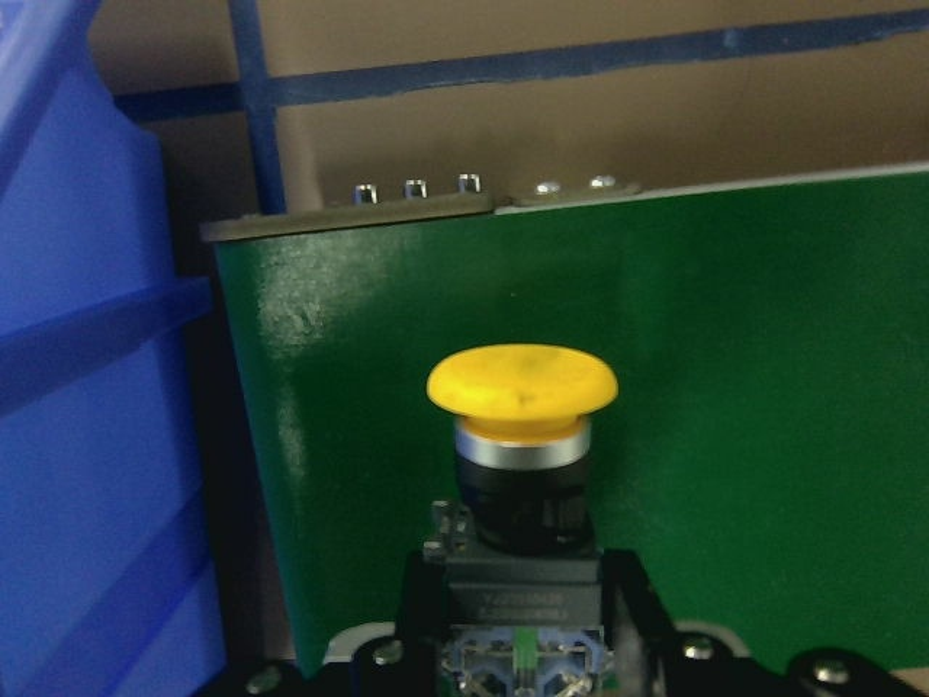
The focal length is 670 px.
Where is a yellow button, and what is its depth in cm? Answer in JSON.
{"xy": [514, 391], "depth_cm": 14.3}
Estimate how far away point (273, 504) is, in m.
0.203
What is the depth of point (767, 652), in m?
0.209
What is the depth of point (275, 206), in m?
0.263
